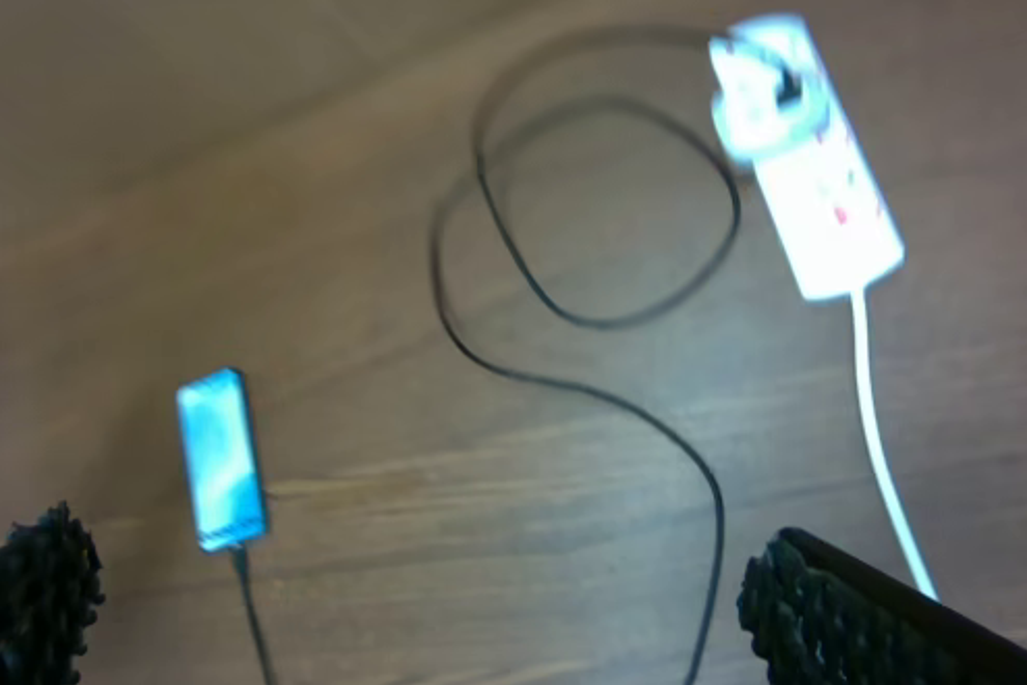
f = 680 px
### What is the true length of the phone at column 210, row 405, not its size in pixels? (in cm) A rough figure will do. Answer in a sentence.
The physical length of the phone at column 210, row 405 comes to roughly 16 centimeters.

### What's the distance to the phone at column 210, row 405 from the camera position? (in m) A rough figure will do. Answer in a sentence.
The range from the camera to the phone at column 210, row 405 is 0.65 meters.

